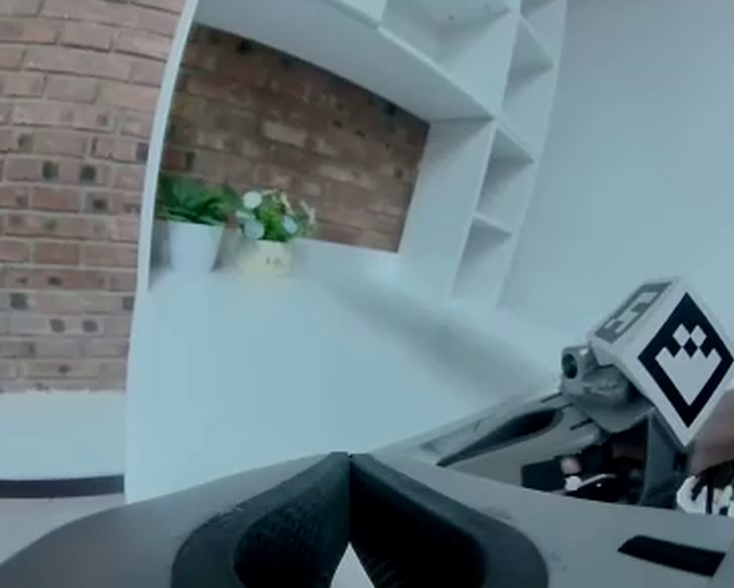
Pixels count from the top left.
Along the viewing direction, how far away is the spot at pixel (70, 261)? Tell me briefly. Close to 511 mm.
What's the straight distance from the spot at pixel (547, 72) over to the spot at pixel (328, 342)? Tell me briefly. It's about 1111 mm.
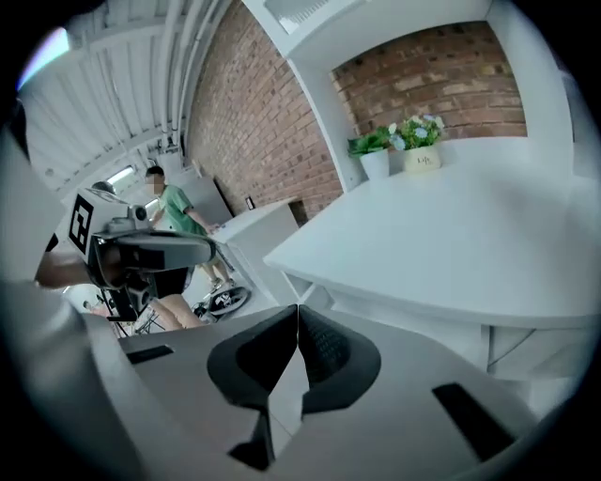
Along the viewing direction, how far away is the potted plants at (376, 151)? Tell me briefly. Close to 391 mm.
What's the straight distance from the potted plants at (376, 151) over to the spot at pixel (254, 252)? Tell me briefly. It's about 800 mm.
